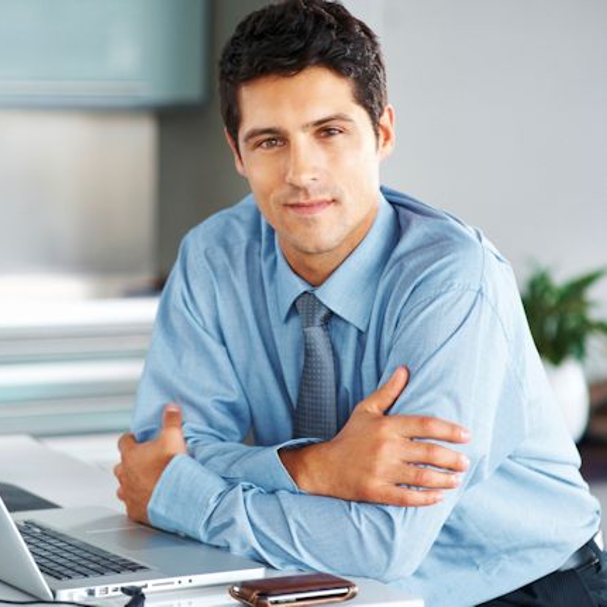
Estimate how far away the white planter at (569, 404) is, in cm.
413.7
